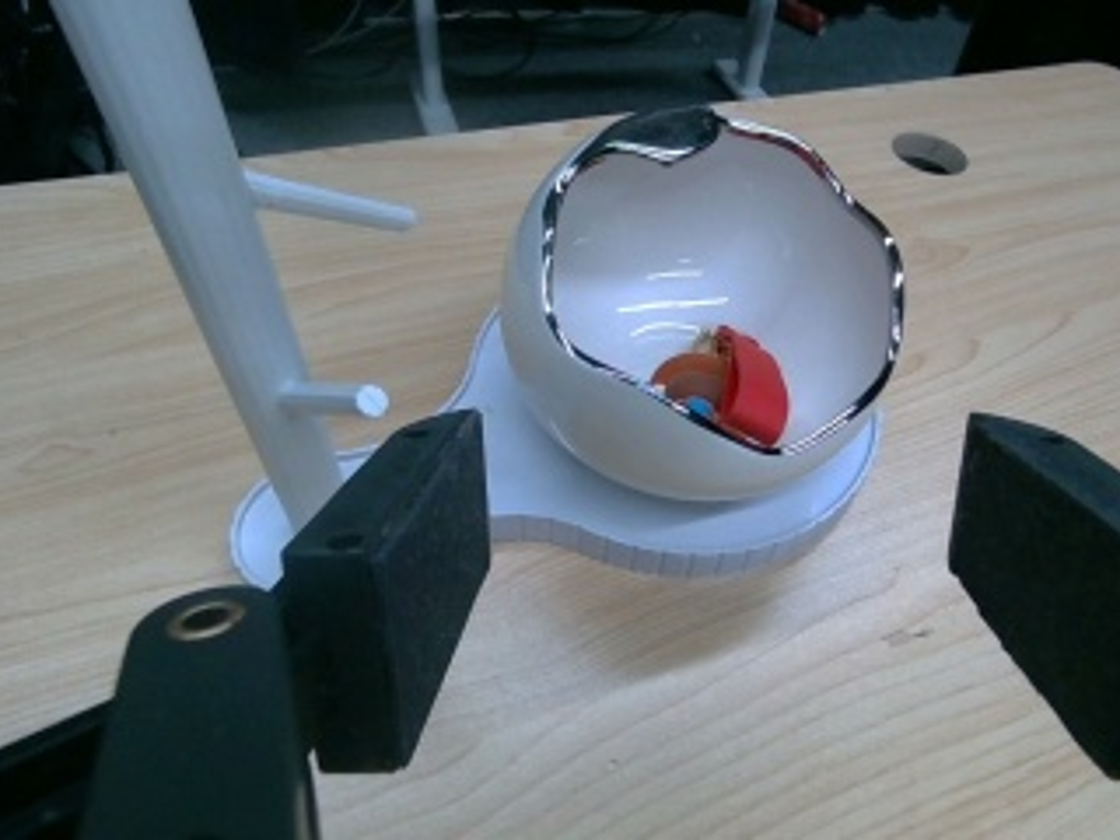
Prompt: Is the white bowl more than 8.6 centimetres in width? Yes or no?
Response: yes

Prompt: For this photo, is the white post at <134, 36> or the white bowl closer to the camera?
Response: the white post

